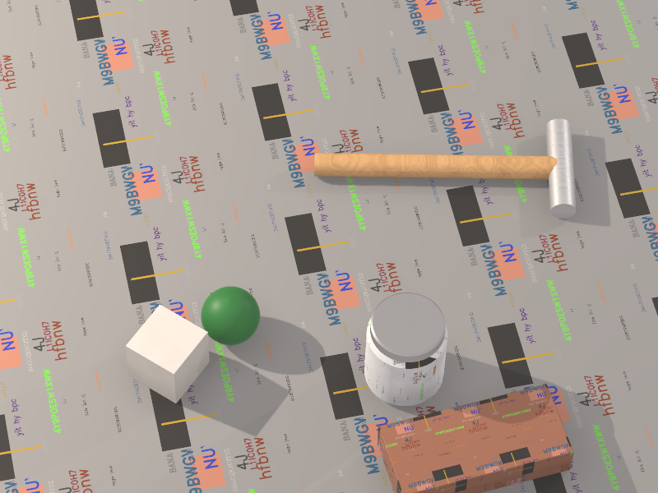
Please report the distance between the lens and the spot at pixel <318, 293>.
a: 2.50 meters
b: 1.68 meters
a
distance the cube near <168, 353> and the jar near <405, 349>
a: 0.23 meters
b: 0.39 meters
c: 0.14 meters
a
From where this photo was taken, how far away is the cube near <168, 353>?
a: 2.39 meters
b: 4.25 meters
a
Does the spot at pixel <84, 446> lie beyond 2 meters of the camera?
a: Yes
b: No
a
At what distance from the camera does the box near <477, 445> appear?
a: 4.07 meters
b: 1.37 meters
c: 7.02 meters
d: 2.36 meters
d
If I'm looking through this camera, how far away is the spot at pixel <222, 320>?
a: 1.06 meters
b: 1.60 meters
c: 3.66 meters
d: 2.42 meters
d
